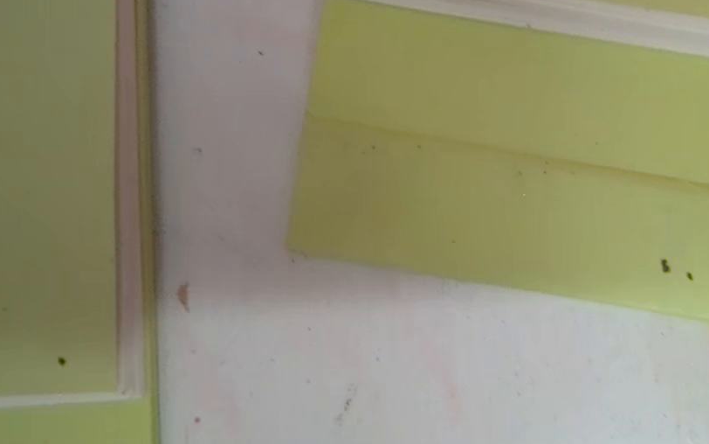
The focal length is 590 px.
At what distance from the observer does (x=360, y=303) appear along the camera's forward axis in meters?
0.184

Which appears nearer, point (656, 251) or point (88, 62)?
point (656, 251)

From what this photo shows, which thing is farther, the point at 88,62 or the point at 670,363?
the point at 88,62

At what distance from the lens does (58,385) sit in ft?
0.616

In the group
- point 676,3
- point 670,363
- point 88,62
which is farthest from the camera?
point 88,62

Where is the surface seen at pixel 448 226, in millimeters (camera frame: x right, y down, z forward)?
(29, 1, 175)

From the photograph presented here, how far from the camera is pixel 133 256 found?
7.34 inches

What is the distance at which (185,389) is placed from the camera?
0.646 feet

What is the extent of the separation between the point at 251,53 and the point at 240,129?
0.022 metres

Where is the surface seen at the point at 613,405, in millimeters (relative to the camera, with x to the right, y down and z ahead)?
(78, 52, 168)

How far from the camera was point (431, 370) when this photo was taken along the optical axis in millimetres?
180

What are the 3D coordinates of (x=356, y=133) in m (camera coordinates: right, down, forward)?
(0.002, -0.025, 0.180)

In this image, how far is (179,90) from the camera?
19.7 cm

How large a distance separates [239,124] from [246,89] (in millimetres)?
10

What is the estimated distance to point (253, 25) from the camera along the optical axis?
19.1cm

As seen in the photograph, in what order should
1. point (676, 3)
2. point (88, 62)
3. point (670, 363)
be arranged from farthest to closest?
point (88, 62)
point (670, 363)
point (676, 3)

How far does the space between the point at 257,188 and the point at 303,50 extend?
4.2 centimetres

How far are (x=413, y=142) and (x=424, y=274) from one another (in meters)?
0.038

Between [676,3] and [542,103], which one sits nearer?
[676,3]

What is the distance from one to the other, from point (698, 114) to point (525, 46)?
0.184 feet

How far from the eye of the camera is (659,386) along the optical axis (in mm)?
164

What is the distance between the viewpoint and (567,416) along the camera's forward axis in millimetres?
171

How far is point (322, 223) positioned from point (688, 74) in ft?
0.387
